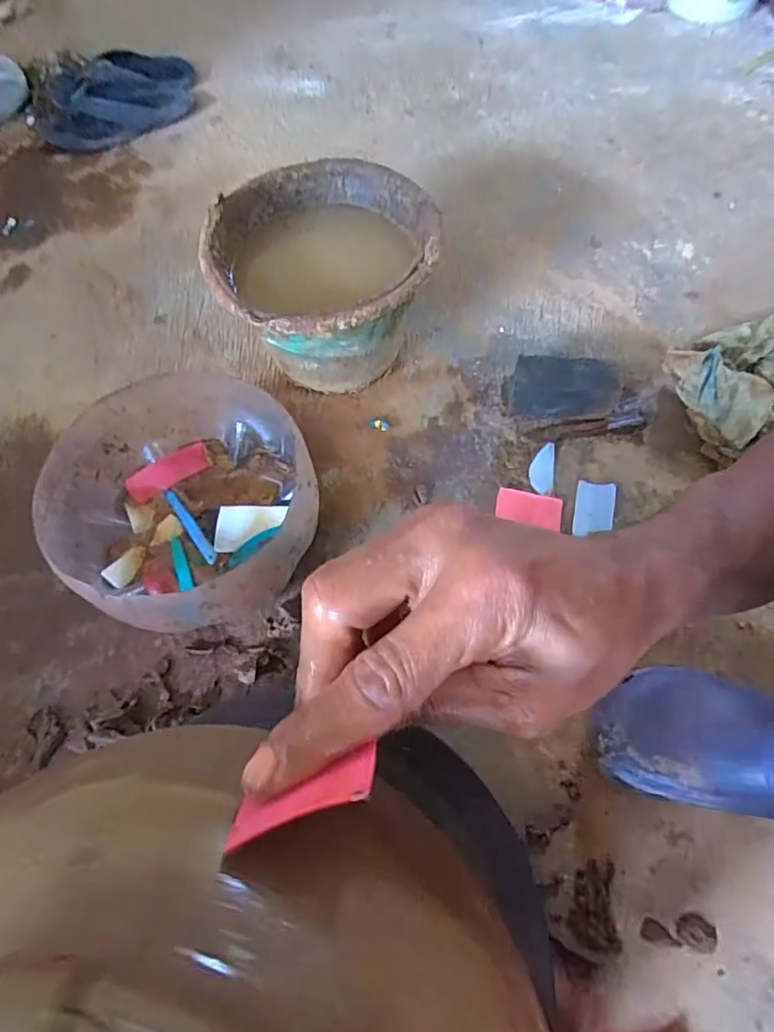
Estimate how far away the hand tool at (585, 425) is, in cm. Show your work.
Edges: (524, 437), (646, 417)
Real span across the view ≈ 14.9 cm
Span in the image = √((646 − 524)² + (437 − 417)²) = 124 px
Focal length ≈ 540 px
Depth = focal length × real span ÷ span in the image = 540 × 14.9 ÷ 124 = 64.9 cm
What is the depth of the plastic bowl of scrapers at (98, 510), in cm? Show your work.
Edges: (31, 500), (319, 500)
Real span across the view ≈ 29.0 cm
Span in the image = 319 − 31 = 288 px
Depth = focal length × real span ÷ span in the image = 540 × 29.0 ÷ 288 = 54.4 cm
